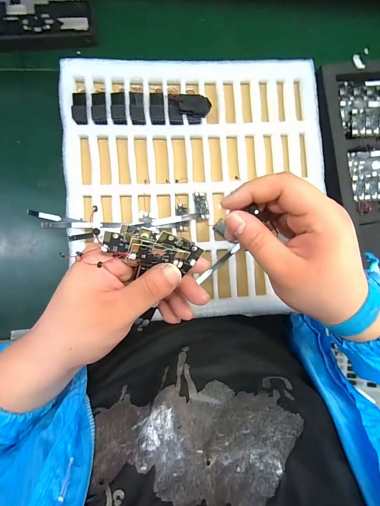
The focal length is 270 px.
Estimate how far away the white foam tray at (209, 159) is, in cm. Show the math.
Edges: (66, 187), (324, 187)
Actual size: about 36.3 cm
Size in the image = 324 - 66 = 258 px
Distance from the camera = focal length * actual size / size in the image = 270 * 36.3 / 258 = 38.0 cm
